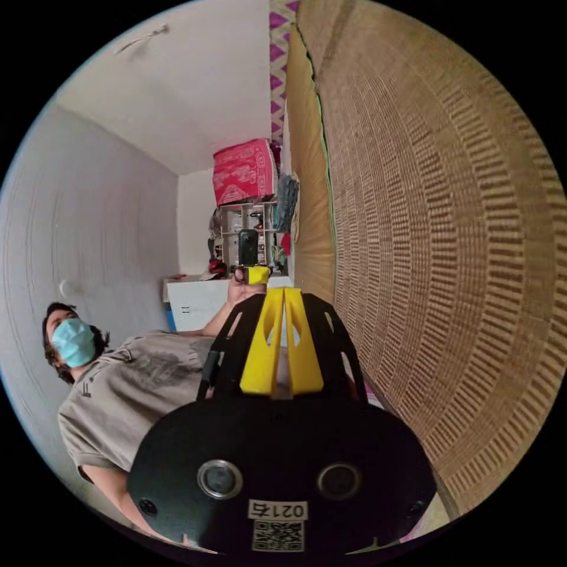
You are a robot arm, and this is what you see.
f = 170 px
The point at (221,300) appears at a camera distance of 245 centimetres.
